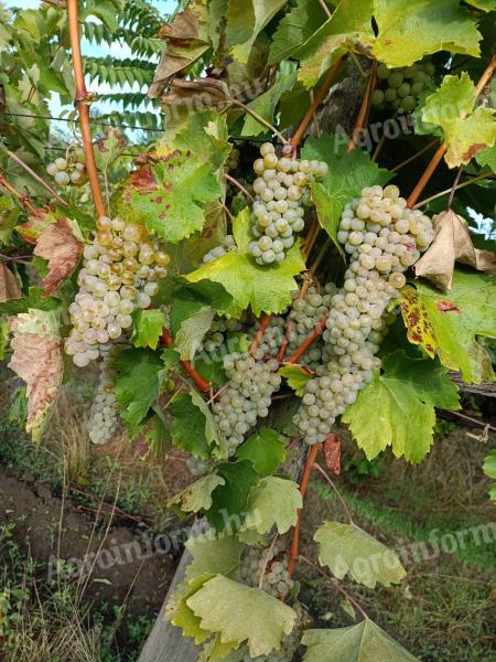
distance from camera to the bunch of green grapes seen at [112, 286] (cm) ... 93
far object the grape cluster seen at [362, 302] vs the reddish vine stem seen at [303, 493] ... reddish vine stem
the green grape leaf seen at [401, 407] width estimate (cm) ... 13
Euclidean distance the bunch of green grapes seen at [112, 286] to the green grape leaf seen at [401, 407] (cm) ... 35
length estimate for the dried leaf seen at [38, 363] (cm) ... 13
